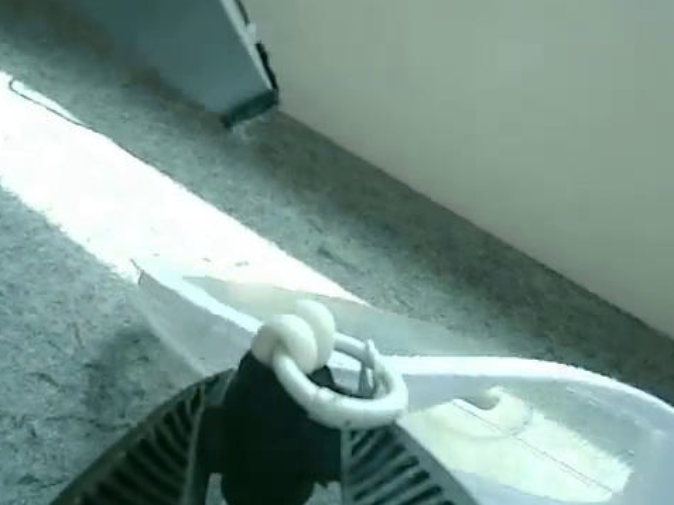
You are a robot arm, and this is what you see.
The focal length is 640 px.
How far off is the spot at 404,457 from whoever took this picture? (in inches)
4.0
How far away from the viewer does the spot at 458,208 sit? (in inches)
19.7
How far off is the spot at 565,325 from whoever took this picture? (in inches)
17.4
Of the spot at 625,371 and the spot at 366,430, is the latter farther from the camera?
no
